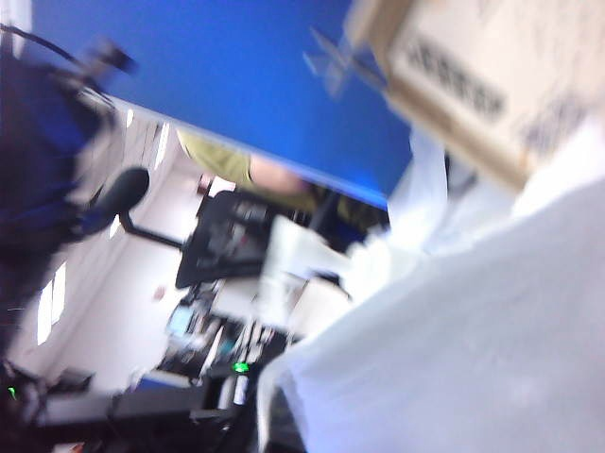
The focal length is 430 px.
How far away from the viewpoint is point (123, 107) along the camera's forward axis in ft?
1.60

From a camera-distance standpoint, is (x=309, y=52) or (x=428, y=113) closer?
(x=428, y=113)

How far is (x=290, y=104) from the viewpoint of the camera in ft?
1.54

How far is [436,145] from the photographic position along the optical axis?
0.39 metres

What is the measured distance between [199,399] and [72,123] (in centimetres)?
32.6

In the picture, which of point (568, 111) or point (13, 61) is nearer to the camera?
point (13, 61)

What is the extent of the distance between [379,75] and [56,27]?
1.185 ft

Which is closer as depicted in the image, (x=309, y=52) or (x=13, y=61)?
(x=13, y=61)

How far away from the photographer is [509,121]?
9.14 inches

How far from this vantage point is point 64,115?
0.20 m

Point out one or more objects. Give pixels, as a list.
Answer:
- tissue (473, 348)

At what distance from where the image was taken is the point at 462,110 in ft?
0.80

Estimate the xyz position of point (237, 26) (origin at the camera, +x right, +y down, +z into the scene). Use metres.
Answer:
(-0.069, -0.195, 0.424)

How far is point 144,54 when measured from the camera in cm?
44.7

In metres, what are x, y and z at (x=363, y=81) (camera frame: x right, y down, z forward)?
(0.058, -0.150, 0.448)

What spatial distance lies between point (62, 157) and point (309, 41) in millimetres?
287

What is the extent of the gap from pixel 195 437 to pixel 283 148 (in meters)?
0.32

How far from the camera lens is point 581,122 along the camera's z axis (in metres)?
0.21
